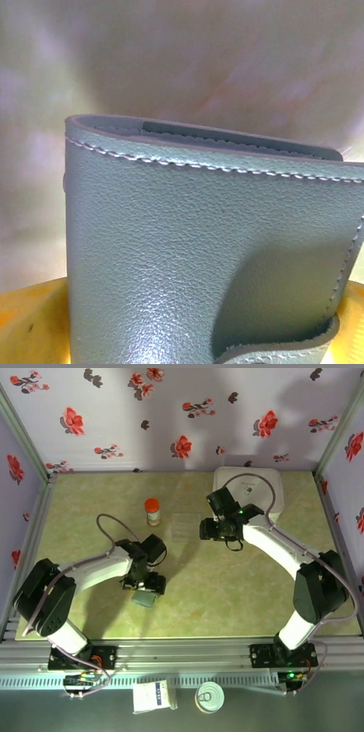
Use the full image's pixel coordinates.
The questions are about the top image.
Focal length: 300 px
### In gripper coordinates, how is the grey-teal card holder seen at (212, 250) offset from the fingertips? Measure in inches.
0.1 inches right, 1.2 inches up, 0.9 inches back.

